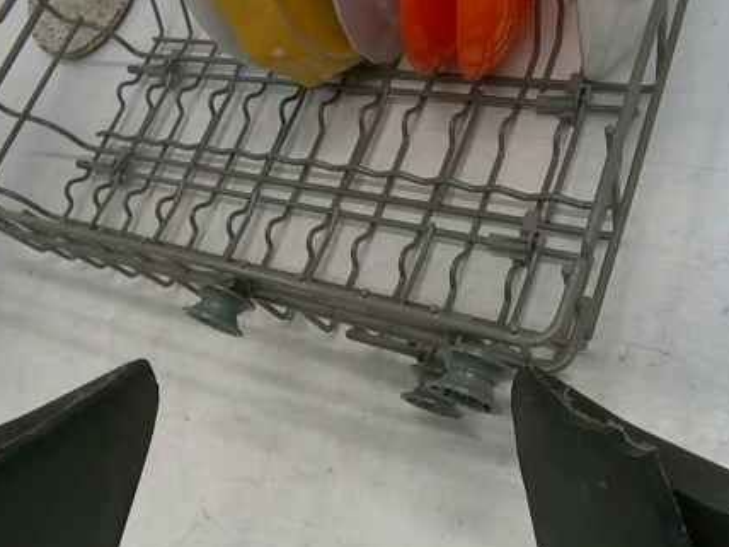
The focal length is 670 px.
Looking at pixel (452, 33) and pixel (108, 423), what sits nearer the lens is pixel (108, 423).
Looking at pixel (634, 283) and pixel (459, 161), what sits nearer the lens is pixel (634, 283).
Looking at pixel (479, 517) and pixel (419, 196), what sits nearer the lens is pixel (479, 517).
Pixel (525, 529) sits 288 millimetres from the camera.
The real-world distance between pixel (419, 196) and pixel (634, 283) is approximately 123 millimetres.
